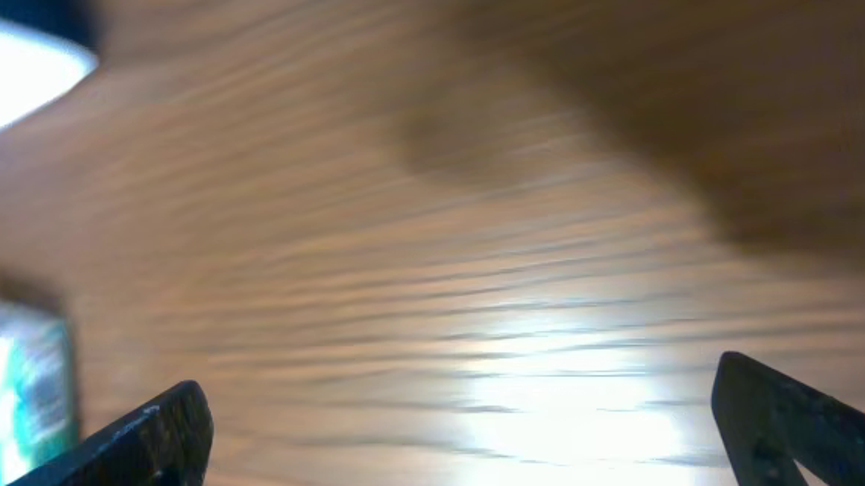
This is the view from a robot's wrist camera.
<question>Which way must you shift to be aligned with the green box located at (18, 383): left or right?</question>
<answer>Left.</answer>
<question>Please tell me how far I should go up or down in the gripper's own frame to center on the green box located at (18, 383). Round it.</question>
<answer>Down by 7 cm.</answer>
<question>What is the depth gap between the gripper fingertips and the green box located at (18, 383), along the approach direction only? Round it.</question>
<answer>8 cm.</answer>
